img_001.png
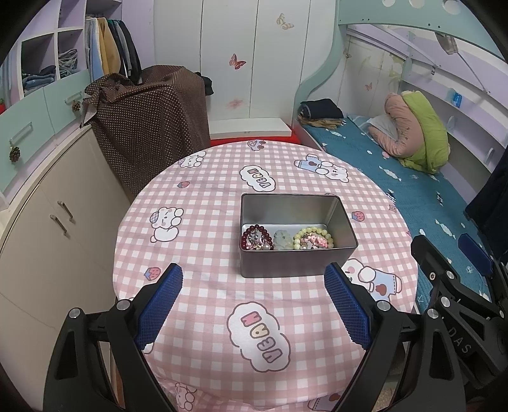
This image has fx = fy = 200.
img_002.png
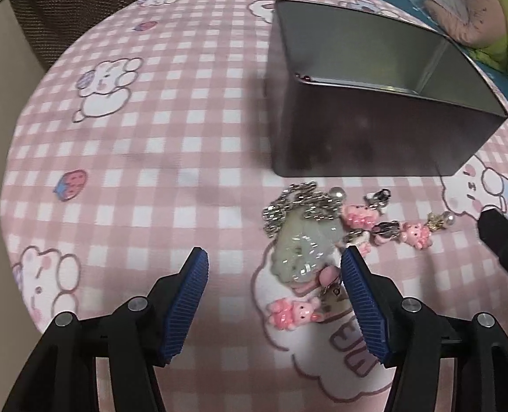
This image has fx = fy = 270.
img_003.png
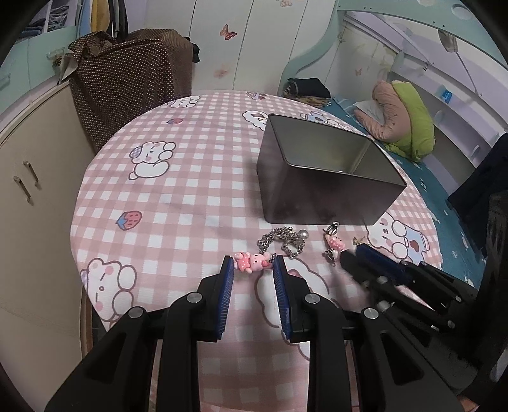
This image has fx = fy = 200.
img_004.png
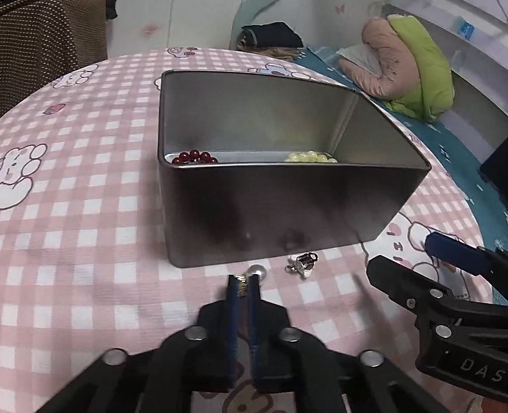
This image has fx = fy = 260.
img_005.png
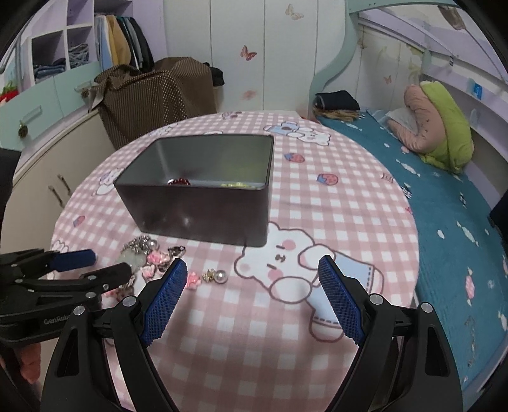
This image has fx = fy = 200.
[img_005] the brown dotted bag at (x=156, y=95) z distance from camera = 0.691 m
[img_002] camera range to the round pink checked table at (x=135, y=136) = 0.165 m
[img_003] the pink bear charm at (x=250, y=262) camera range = 0.142 m
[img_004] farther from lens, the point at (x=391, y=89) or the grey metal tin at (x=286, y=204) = the point at (x=391, y=89)
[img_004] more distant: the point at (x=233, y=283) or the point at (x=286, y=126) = the point at (x=286, y=126)
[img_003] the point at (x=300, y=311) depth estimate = 0.074 m
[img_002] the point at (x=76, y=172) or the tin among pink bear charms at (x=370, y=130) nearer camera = the tin among pink bear charms at (x=370, y=130)
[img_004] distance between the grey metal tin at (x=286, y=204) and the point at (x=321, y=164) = 0.024 m
